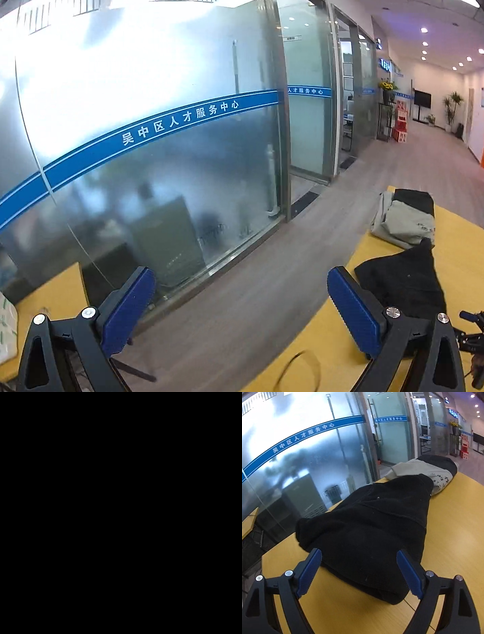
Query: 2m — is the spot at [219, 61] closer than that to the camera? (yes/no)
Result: Yes
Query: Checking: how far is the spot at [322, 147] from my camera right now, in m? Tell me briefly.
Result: The spot at [322, 147] has a depth from the camera of 2.33m.
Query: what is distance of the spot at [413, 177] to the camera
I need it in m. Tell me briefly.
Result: The z-distance from the camera to the spot at [413, 177] is 2.42m.
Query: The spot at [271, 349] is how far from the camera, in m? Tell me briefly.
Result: The spot at [271, 349] sits 1.00m from the camera.
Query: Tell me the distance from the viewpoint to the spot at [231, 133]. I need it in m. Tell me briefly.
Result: The estimated depth of the spot at [231, 133] from the camera is 1.26m.
